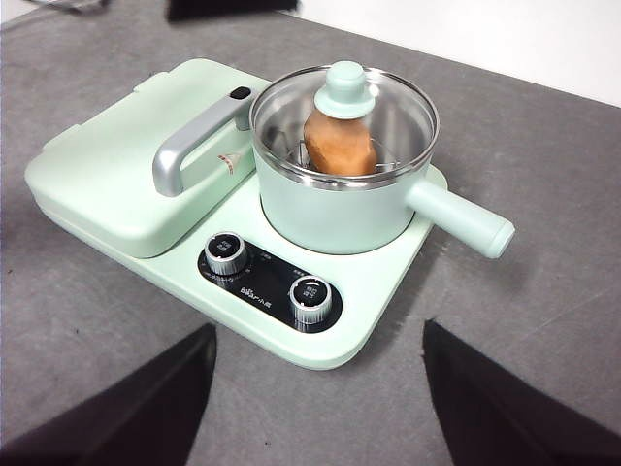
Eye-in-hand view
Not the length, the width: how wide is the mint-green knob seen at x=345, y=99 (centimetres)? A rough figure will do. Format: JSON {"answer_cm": 4}
